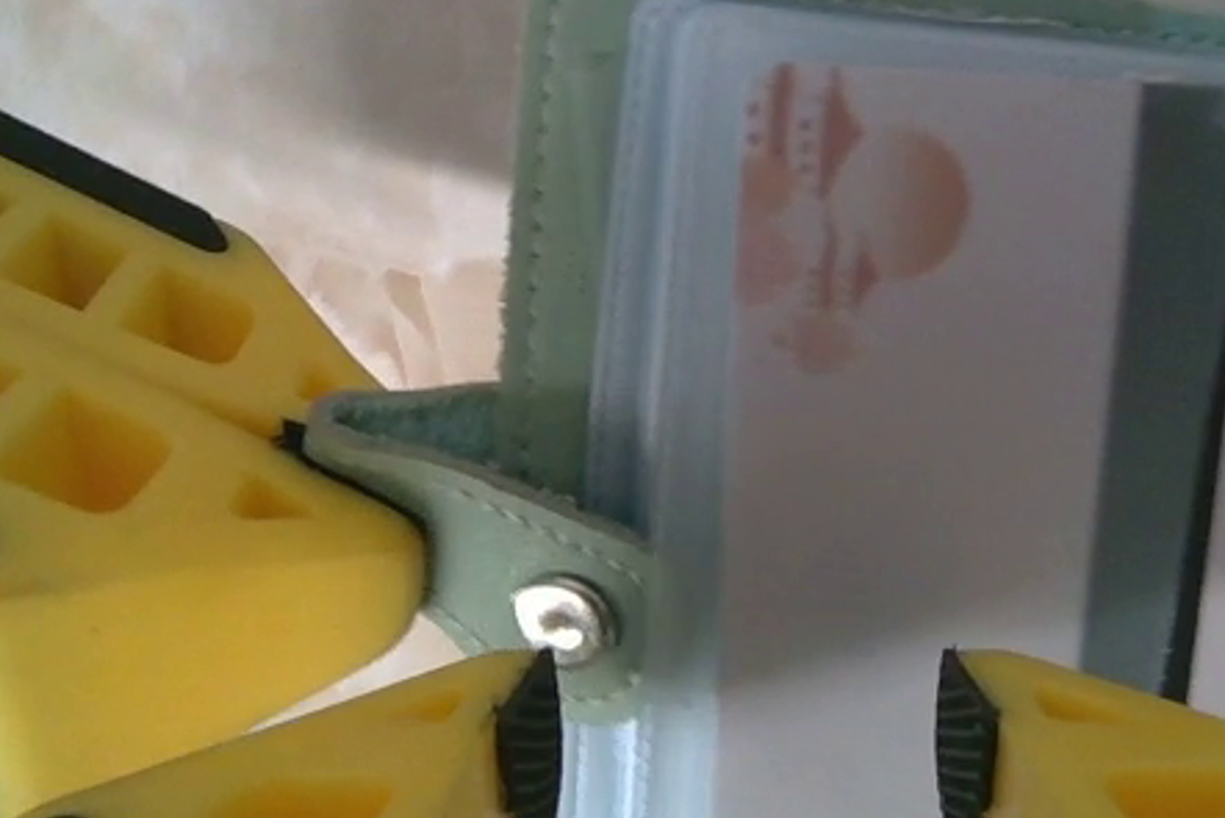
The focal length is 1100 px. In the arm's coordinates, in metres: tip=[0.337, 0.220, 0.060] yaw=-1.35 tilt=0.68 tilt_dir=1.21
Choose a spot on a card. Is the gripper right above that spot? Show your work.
Card: at (965, 336)
Going straight down, the gripper lands at: (792, 674)
Error right in the image ≈ 0.012 m
Error up in the image ≈ 0.031 m
Image right, in the arm's axes = (cos(yaw), sin(yaw)) = (cos(-1.35), sin(-1.35)) = (0.219, -0.976)
Image up, in the arm's axes = (-sin(yaw), cos(yaw)) = (0.976, 0.219)
Move = error right * image right + error up * image up = 0.012 * (0.219, -0.976) + 0.031 * (0.976, 0.219) = (0.033, -0.005) m
Goal = tip + move = (0.337, 0.220) + (0.033, -0.005) = (0.370, 0.215) m
Distance to move = sqrt(0.033^2 + (-0.005)^2) = 0.033 m
Lined up (within 0.02 m)? 0.033 >= 0.02, so no
